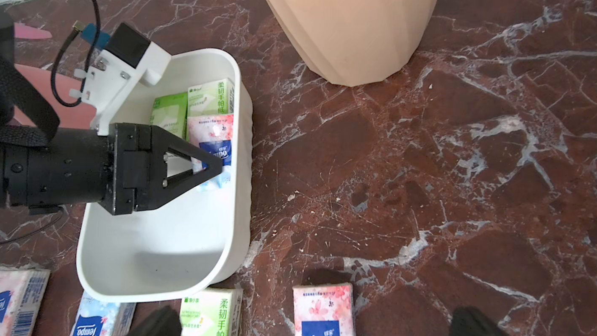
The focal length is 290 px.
### Scanning sideways across the image, starting from which edge, left or right, would the storage box at (x=163, y=263) turn up sooner?
Left.

### Sweeping your eyes across from the left edge, would the storage box at (x=163, y=263) be seen before or after the midpoint?
Before.

